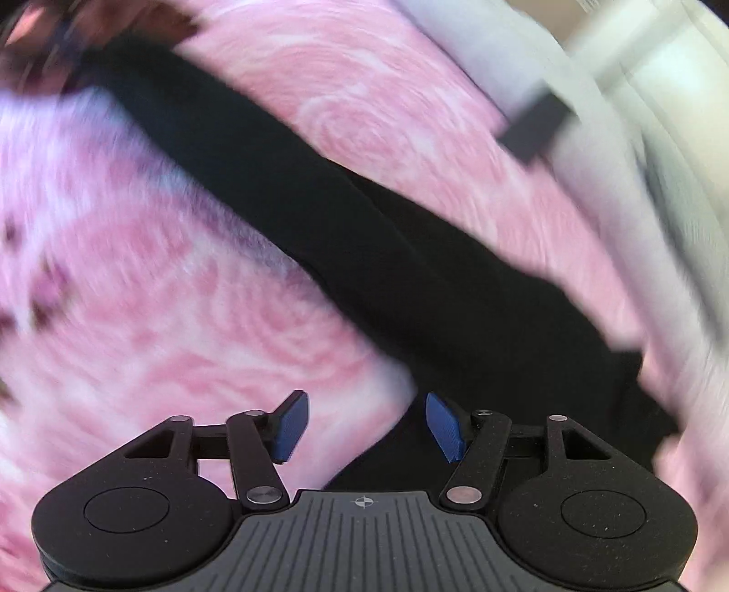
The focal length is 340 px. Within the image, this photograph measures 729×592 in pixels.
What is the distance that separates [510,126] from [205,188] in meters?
0.435

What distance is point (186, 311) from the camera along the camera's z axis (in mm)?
166

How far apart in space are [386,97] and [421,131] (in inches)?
2.41

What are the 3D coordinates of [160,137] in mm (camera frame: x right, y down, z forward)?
(-145, -126, 188)

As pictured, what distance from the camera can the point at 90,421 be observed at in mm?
123

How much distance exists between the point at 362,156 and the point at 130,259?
20.4cm

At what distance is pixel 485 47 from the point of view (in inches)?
17.51

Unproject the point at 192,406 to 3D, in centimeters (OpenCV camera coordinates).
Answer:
(-8.3, 4.8, 14.7)

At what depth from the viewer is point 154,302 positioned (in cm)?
16.0

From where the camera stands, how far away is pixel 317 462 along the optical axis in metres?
0.166

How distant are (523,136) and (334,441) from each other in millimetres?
473

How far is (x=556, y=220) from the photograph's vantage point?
36.1 cm

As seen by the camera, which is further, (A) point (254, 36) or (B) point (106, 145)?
(A) point (254, 36)

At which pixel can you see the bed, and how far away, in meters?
(228, 319), 0.174 meters

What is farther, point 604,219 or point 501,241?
point 604,219

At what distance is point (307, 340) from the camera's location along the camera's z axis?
18.9 cm

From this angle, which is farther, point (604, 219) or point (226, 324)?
point (604, 219)

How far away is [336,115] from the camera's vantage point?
281 mm
